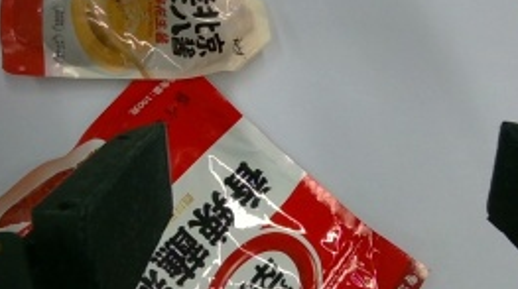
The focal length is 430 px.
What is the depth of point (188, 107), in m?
0.269
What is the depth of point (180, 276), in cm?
24.4
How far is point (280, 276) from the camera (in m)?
0.261
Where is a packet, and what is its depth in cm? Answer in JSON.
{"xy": [113, 18], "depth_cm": 26.2}
